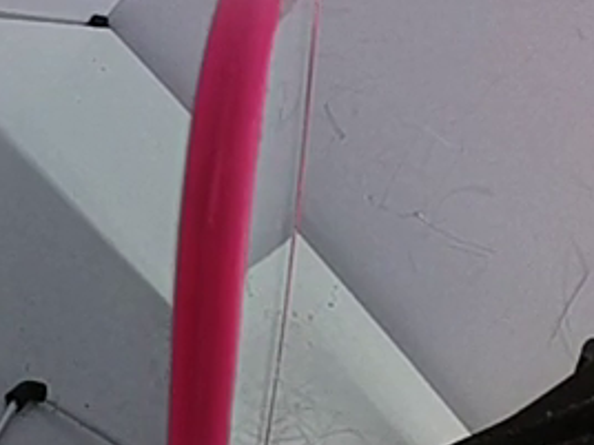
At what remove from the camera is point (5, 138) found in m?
0.560

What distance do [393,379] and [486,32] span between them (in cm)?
39.0

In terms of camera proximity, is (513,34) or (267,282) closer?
(267,282)

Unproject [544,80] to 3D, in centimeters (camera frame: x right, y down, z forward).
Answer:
(27.3, -15.6, 79.4)

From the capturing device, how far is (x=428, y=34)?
2.711 ft

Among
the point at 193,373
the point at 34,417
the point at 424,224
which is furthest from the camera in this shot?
the point at 424,224

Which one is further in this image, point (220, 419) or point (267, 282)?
point (267, 282)

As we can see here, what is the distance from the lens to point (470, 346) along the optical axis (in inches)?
33.14

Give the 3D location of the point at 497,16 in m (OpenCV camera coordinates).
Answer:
(0.225, -0.227, 0.800)

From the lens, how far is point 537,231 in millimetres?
813

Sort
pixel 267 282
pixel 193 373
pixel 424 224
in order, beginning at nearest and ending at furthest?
pixel 193 373 < pixel 267 282 < pixel 424 224

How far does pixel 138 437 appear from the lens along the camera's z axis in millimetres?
435

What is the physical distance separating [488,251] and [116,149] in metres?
0.420

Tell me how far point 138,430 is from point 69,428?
0.053 metres

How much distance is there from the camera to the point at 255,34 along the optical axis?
71 mm

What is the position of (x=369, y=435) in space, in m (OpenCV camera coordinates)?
(0.066, 0.187, 0.650)

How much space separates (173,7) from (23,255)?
52.8 centimetres

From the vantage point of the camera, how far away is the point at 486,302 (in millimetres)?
834

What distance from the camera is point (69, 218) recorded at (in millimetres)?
548

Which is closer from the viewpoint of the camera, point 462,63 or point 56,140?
point 56,140

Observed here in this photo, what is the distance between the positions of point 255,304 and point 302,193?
0.251m

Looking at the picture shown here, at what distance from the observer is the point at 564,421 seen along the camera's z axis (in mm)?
218

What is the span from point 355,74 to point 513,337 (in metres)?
0.347
